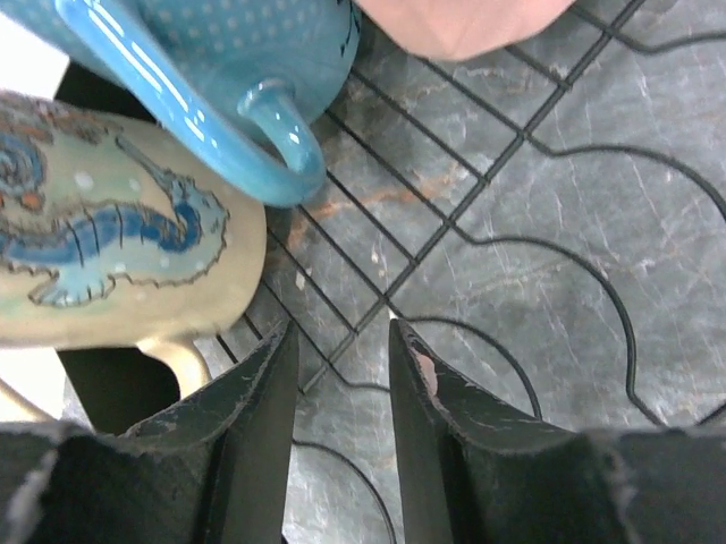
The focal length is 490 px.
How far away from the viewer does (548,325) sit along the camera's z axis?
0.170m

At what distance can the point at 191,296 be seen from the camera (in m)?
0.179

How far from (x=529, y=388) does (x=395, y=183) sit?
0.306 ft

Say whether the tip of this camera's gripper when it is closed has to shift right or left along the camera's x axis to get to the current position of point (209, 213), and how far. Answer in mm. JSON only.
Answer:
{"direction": "left", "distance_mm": 50}

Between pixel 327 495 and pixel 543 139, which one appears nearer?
pixel 543 139

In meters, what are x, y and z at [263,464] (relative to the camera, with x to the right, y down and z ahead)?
(-0.017, 0.034, 0.085)

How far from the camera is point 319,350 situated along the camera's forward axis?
8.59 inches

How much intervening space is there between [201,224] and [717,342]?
16.9 cm

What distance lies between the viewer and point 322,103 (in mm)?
182

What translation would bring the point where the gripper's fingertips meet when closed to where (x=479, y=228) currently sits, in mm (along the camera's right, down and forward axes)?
(49, -35, 34)

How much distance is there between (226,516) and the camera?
0.060 meters

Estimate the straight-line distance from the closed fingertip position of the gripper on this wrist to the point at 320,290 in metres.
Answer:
0.072

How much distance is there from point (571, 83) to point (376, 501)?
17.6 centimetres

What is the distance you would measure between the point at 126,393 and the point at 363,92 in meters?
0.165

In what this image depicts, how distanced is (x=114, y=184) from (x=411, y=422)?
0.383 ft

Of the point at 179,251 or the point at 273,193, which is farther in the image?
the point at 179,251

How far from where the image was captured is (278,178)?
140 millimetres

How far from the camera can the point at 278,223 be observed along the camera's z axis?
0.231 m

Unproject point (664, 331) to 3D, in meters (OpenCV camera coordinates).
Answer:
(0.093, 0.018, 0.153)

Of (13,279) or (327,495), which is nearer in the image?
(13,279)

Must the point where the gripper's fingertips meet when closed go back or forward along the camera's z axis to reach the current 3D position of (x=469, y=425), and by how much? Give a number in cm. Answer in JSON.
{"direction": "back", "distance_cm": 7.3}

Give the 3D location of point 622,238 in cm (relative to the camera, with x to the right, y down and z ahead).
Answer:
(8.3, -1.1, 15.9)

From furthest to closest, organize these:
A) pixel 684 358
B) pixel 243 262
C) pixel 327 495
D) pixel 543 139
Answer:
pixel 327 495, pixel 243 262, pixel 543 139, pixel 684 358

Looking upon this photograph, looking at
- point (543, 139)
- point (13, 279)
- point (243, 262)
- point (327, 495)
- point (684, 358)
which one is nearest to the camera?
point (13, 279)

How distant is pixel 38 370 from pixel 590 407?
353 mm

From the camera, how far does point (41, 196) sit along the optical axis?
13.3 cm

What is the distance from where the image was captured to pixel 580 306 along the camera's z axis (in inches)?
6.52
